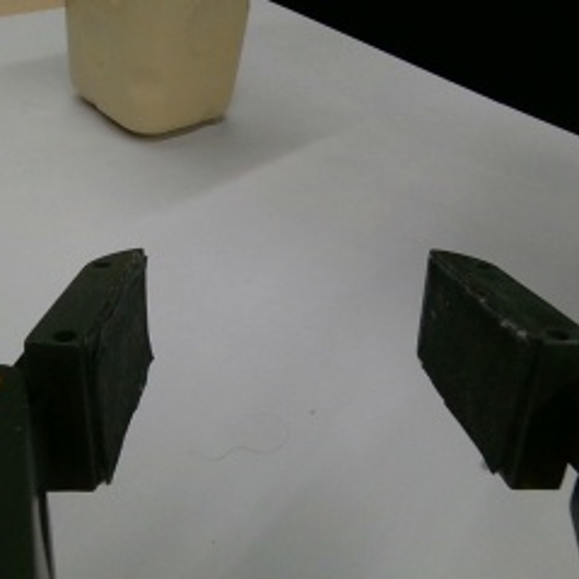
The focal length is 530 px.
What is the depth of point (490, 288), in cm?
9.2
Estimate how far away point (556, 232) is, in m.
0.316
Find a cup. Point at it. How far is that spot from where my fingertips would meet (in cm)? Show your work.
Where the fingertips would meet: pixel (297, 299), depth ~ 11.2 cm
Cup: pixel (155, 61), depth ~ 27.2 cm
Forward = object depth - fingertip depth = 27.2 - 11.2 = 16.0 cm
Right of the fingertips ~ -6.0 cm
Down from the fingertips ~ -12.1 cm
Distance = sqrt(forward**2 + right**2 + down**2) = sqrt(16.0**2 + (-6.0)**2 + (-12.1)**2) = 20.9 cm
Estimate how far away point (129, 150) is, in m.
0.292
